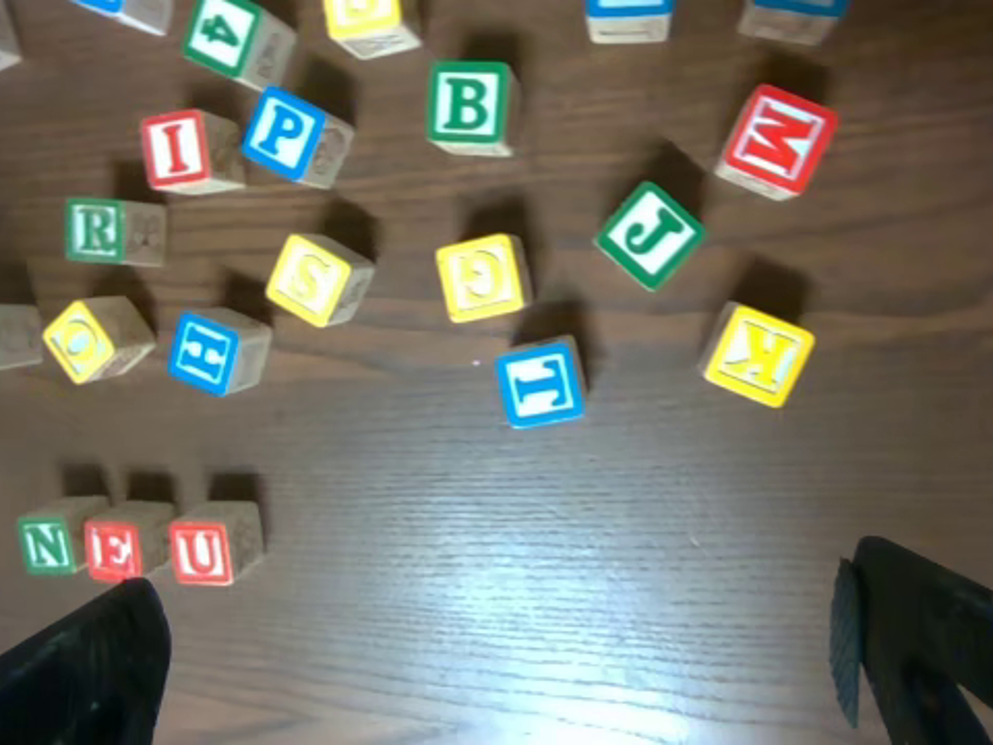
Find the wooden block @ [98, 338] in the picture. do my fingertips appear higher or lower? Lower
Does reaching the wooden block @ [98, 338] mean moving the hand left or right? Left
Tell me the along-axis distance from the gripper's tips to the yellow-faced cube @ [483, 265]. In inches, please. 7 inches
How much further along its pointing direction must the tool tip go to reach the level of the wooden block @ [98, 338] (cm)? 21 centimeters
